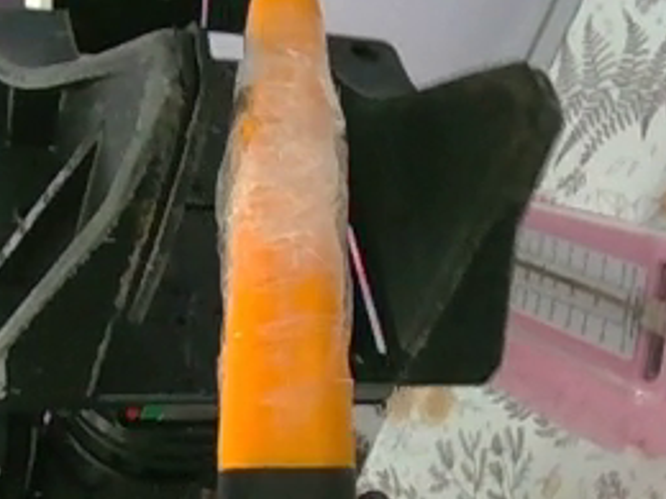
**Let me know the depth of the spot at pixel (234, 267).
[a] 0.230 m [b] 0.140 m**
b

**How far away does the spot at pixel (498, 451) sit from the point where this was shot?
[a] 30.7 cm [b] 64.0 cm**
b

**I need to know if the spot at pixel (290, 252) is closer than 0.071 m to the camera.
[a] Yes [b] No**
b

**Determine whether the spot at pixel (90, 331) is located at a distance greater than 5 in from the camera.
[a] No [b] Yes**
b

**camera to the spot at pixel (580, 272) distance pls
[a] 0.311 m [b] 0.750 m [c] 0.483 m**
c

